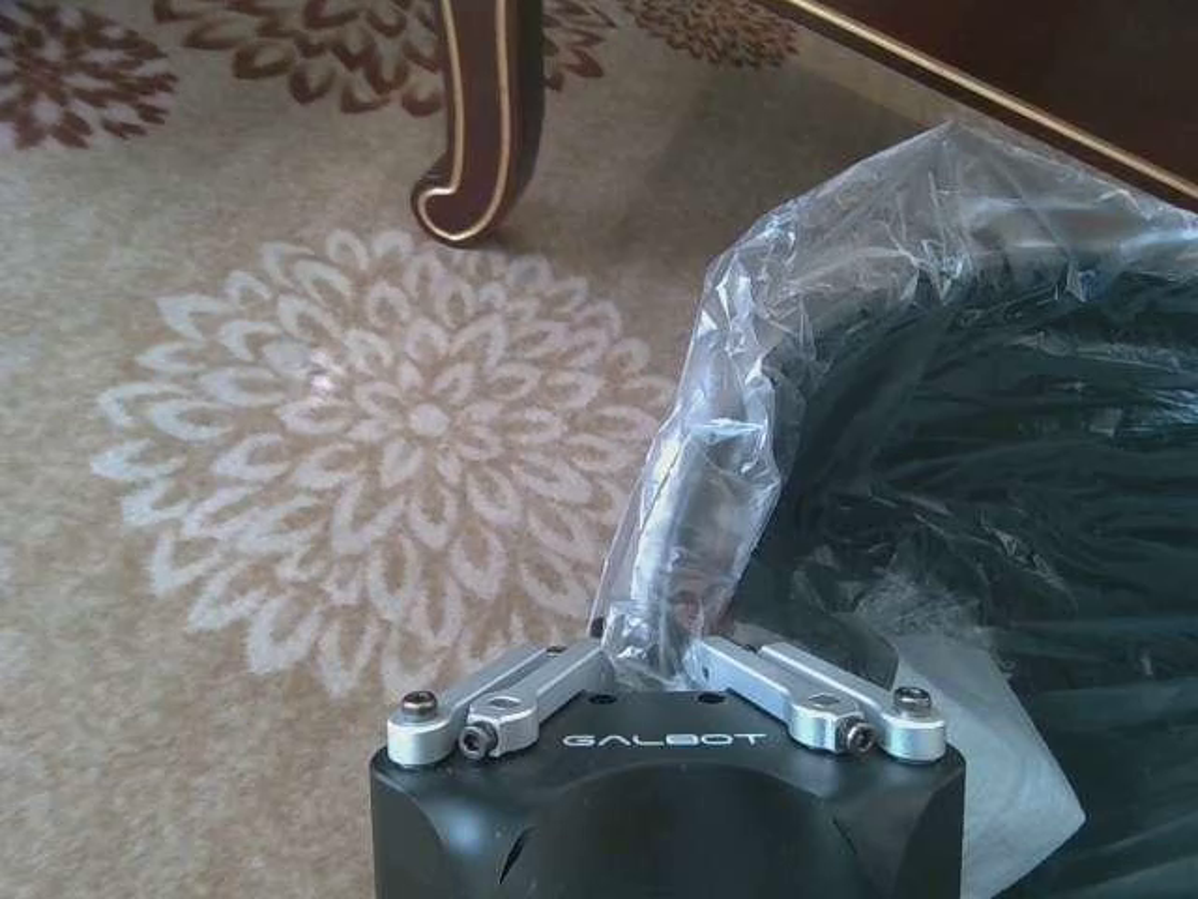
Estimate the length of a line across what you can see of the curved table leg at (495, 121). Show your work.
Real size ~ 7.6 cm
Endpoints: (446, 115), (540, 128)
Apparent size = sqrt((540 - 446)**2 + (128 - 115)**2) = 95 px
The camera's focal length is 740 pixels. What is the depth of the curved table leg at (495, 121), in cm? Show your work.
Depth = focal length * real size / apparent size = 740 * 7.6 / 95 = 59.2 cm
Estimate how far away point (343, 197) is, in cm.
68.5
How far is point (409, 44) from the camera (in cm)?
83.5
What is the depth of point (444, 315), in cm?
64.3
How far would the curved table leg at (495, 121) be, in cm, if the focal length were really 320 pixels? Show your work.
Depth = focal length * real size / apparent size = 320 * 7.6 / 95 = 25.6 cm
